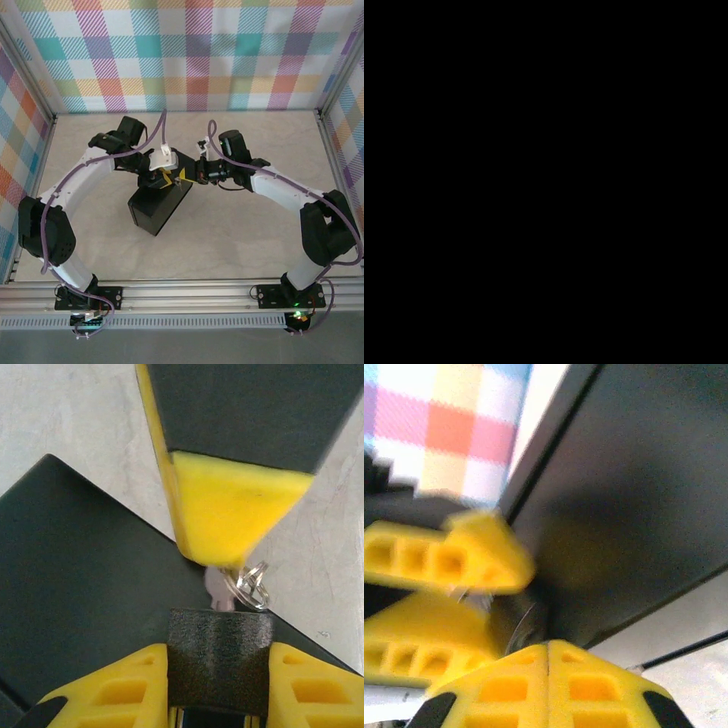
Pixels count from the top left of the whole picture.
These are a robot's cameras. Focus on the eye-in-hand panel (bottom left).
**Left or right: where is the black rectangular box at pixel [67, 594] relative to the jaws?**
Left

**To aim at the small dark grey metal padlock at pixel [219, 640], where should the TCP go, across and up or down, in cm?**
0.0 cm to the right, 1.1 cm up

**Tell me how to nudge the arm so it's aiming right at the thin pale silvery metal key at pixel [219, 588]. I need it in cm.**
0.0 cm to the right, 1.6 cm up

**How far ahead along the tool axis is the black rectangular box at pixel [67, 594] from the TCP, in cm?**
1.8 cm

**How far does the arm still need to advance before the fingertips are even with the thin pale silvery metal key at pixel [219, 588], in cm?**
1.8 cm

